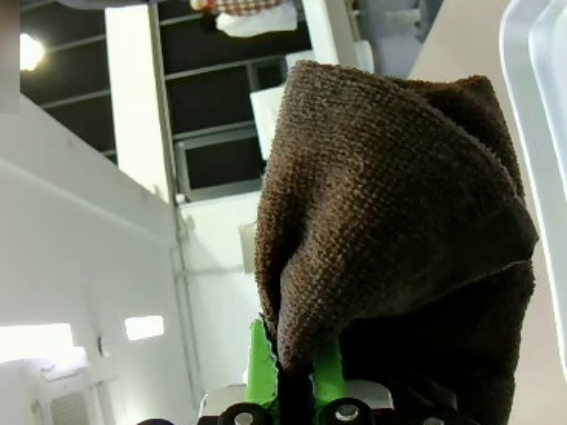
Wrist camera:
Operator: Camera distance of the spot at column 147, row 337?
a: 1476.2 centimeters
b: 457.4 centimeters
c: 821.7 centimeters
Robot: b
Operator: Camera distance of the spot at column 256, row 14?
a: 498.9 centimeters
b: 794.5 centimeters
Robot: a
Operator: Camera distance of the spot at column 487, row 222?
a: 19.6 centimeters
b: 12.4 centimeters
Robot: b
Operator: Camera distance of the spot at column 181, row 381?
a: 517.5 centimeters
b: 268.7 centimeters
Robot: a
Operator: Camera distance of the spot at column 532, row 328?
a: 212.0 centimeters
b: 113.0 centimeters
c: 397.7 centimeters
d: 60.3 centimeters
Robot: d
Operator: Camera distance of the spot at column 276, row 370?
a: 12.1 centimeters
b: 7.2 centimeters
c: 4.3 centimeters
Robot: a
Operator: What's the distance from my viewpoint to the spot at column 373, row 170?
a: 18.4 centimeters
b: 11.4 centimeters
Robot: b
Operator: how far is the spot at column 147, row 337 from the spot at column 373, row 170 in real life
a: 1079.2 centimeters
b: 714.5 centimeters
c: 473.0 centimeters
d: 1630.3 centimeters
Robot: c
